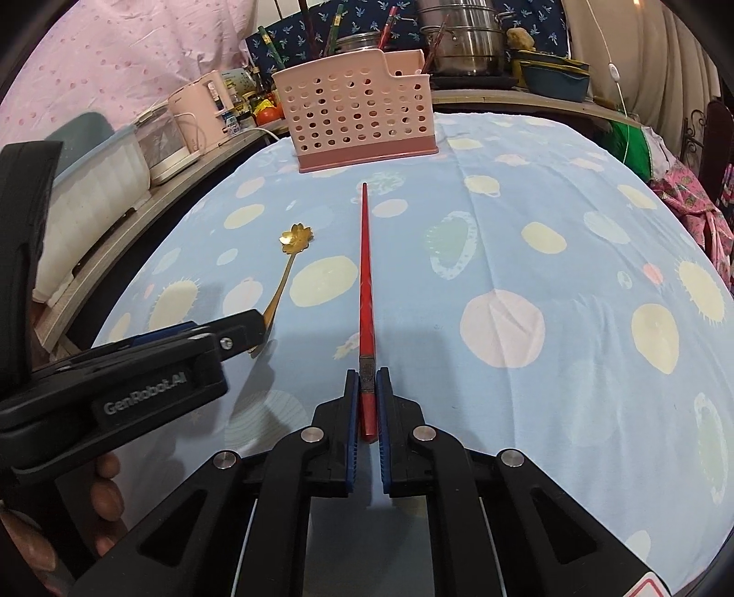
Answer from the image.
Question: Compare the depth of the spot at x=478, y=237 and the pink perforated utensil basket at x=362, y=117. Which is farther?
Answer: the pink perforated utensil basket at x=362, y=117

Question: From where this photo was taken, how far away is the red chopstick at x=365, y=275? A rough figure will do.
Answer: 176 mm

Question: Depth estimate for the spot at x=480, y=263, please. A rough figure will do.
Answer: 167 mm

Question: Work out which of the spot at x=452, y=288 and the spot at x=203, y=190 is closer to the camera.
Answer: the spot at x=452, y=288

